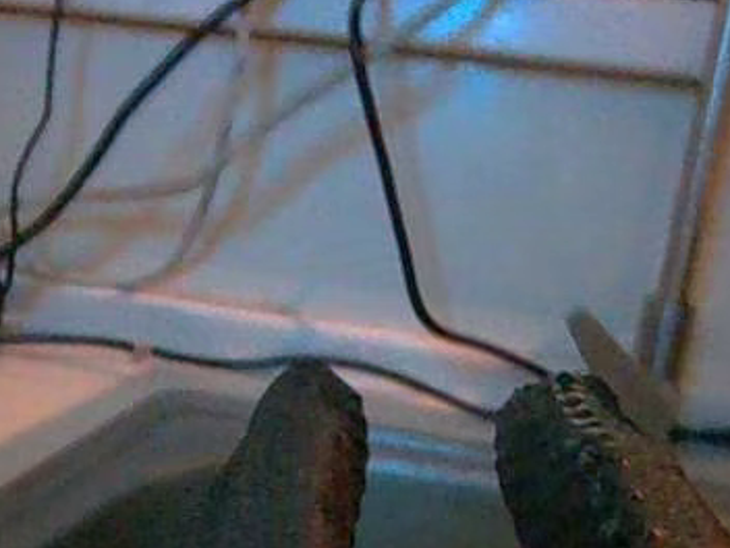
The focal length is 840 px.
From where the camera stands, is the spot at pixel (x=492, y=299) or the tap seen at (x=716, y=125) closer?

tap seen at (x=716, y=125)

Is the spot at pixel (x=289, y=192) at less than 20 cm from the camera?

Nope

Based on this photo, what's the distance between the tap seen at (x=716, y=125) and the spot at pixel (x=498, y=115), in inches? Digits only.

4.3

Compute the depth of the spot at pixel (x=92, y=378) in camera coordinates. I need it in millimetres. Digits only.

441

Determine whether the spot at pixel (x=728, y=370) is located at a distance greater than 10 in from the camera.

Yep

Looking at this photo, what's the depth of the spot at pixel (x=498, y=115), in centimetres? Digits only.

43.1

